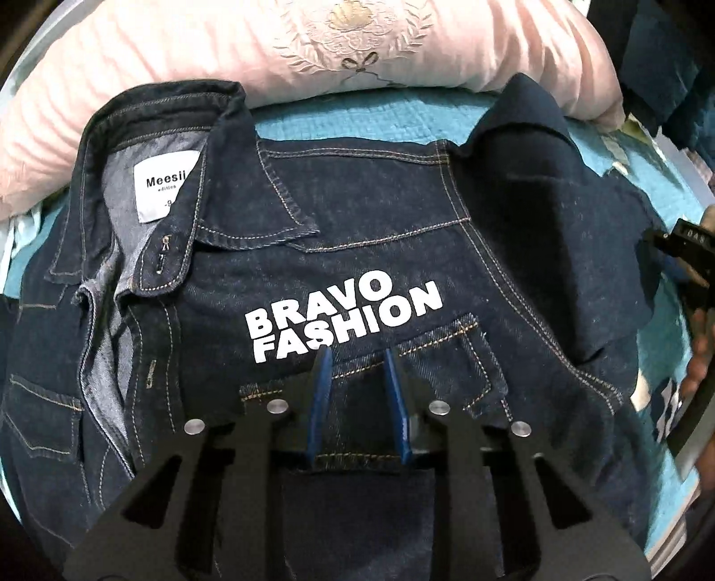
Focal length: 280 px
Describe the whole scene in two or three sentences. A dark denim garment with a collar, pockets and pale stitching lies spread out on a light blue cover, below a shiny pink cushion with embroidery. Two dark gripper jaws with blue inner edges reach in from the bottom of the view. At the right edge, part of a hand can be seen by another dark device.
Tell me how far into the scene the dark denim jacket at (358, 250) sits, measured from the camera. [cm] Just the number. 13.8
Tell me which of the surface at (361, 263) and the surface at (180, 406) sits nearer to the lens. surface at (180, 406)
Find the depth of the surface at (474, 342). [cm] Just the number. 11.3
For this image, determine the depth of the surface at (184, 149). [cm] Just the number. 14.7
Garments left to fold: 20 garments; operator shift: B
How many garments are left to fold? 20 garments
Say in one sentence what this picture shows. A dark denim garment with white lettering on it is laid out on a light blue cover, with a gripper's jaws reaching over it.
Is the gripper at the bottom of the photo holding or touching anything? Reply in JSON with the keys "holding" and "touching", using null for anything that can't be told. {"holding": null, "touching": null}
